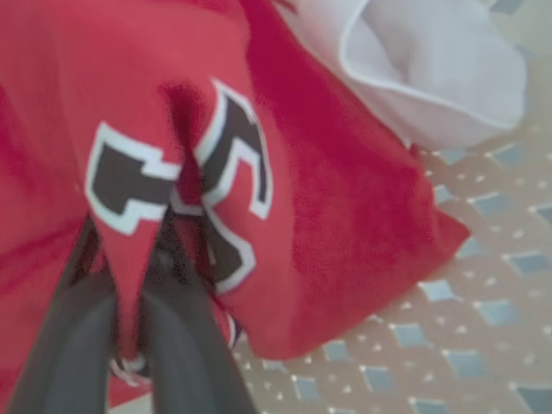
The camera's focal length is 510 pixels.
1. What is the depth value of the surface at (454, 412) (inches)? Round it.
4 in, roughly.
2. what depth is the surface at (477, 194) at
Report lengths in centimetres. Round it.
I'd estimate 13 cm.
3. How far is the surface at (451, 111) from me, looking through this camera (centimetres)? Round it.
Roughly 13 cm from the viewpoint.
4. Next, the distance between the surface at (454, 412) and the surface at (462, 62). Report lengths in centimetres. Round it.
Looks like 8 cm.
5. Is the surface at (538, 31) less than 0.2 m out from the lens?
Yes.
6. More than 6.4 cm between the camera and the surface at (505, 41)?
Yes.
